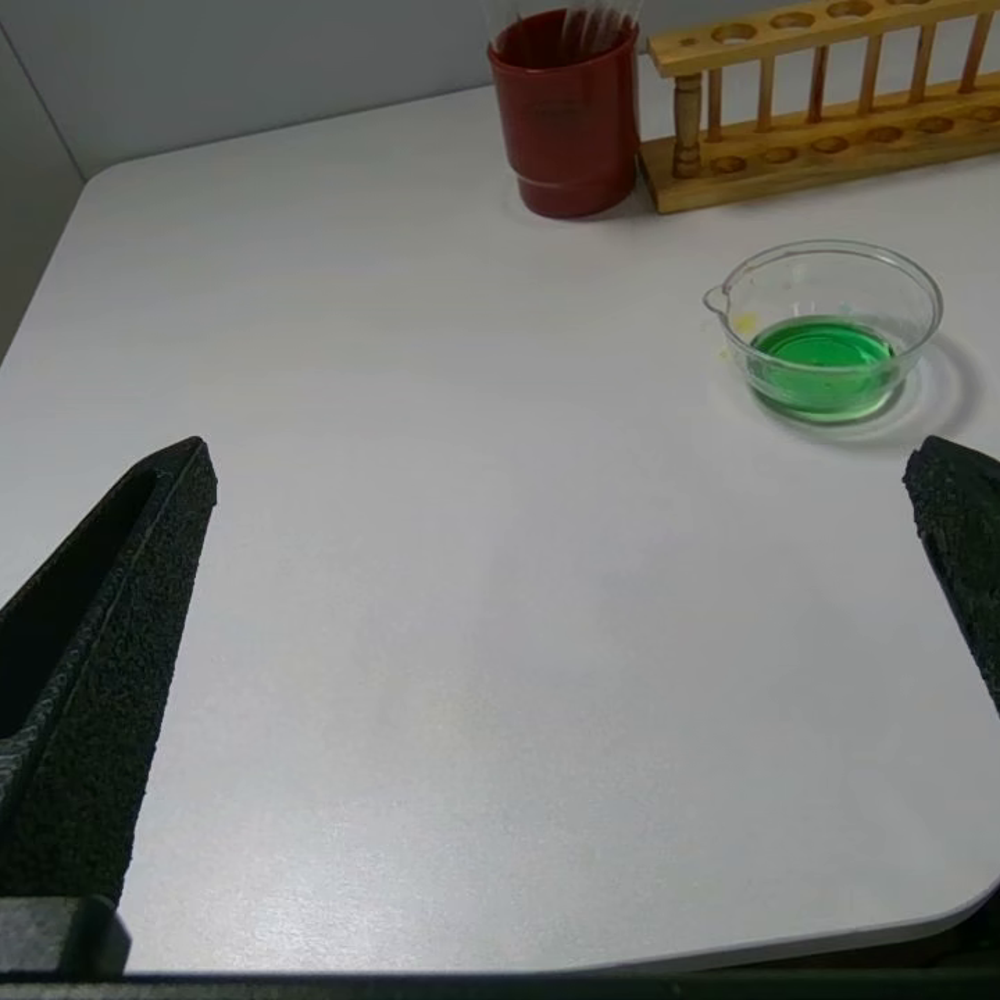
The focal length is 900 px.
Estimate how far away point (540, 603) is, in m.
0.338
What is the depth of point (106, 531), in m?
0.101
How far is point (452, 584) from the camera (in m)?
0.353
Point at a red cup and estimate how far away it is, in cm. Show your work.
Location: (564, 111)
Endpoints: (499, 111), (636, 111)
Apparent size = 636 - 499 = 137 px
True size ≈ 7.4 cm
Depth = focal length × true size / apparent size = 900 × 7.4 / 137 = 48.6 cm
